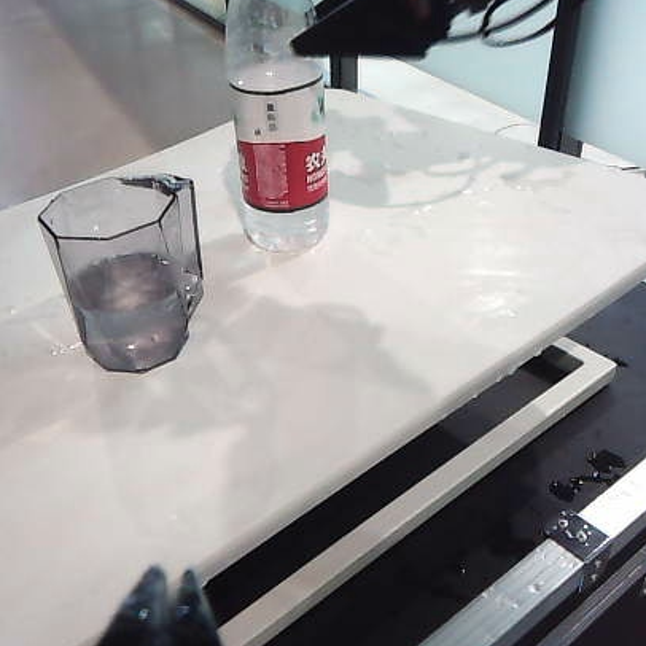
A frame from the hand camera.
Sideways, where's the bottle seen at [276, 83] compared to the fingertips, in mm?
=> 28 mm to the right
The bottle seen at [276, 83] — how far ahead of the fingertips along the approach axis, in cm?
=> Around 42.8 cm
